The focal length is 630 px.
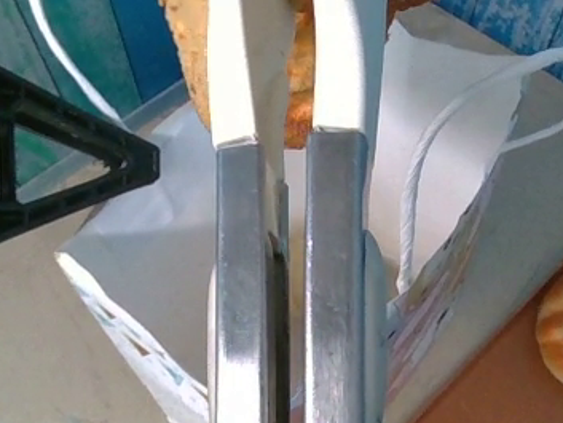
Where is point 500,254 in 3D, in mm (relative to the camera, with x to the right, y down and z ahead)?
(188, 37, 533)

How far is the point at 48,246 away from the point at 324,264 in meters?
0.53

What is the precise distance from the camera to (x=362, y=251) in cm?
8.1

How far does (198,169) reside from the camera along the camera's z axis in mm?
310

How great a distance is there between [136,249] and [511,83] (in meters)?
0.18

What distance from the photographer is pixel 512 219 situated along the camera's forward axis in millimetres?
553

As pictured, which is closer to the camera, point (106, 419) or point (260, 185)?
point (260, 185)

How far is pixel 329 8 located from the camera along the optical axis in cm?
8.8

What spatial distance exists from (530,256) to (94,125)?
40.6 centimetres

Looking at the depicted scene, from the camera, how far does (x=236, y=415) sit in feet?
0.26

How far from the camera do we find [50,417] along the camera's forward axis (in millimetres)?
479

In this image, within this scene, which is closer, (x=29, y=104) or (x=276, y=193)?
(x=276, y=193)

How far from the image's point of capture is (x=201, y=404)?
10.45 inches

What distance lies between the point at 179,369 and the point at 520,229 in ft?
1.32

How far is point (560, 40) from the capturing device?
637mm

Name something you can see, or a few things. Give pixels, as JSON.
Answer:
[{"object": "loop handle", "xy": [417, 173]}]

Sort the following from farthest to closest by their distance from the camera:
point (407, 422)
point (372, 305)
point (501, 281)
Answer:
1. point (501, 281)
2. point (407, 422)
3. point (372, 305)

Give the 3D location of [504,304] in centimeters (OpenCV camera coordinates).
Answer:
(18.4, 7.6, 50.7)
